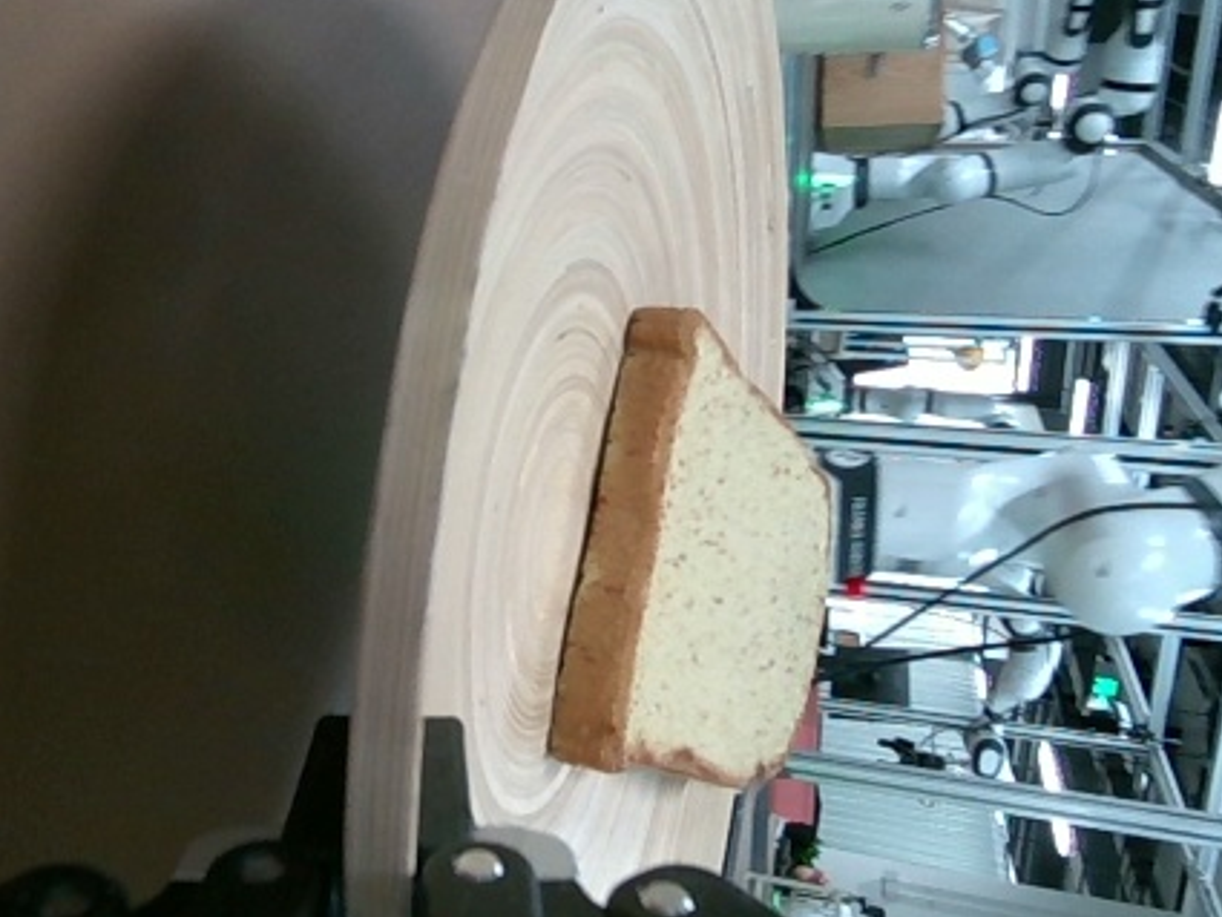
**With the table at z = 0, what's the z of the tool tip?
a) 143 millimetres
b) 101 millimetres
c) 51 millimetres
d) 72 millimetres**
c

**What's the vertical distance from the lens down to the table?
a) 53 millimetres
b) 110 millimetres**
b

